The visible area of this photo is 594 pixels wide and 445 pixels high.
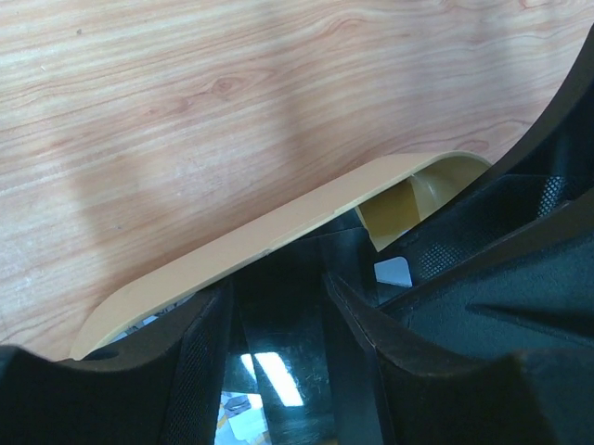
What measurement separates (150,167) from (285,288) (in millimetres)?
68

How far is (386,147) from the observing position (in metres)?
0.193

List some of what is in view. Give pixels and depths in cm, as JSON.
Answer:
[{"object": "glossy black card", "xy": [283, 357], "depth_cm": 15.5}]

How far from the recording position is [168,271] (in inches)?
5.72

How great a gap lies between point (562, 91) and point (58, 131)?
0.566 ft

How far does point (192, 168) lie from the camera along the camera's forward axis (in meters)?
0.154

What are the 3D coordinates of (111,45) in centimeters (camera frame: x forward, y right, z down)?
(13.6, -6.4, -6.1)

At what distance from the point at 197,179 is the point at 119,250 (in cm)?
4.0

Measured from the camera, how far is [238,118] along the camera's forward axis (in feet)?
0.523

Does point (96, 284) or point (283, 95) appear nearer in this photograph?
point (96, 284)

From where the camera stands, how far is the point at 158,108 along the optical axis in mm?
145

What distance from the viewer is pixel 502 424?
1.46 inches

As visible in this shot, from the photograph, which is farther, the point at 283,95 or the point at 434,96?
the point at 434,96

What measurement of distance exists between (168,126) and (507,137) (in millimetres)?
184

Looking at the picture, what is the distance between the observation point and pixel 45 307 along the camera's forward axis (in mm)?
138

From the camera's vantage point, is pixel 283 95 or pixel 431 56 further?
pixel 431 56

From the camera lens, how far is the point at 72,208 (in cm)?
13.7

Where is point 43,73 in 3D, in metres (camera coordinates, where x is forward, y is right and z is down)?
(0.128, -0.084, -0.049)
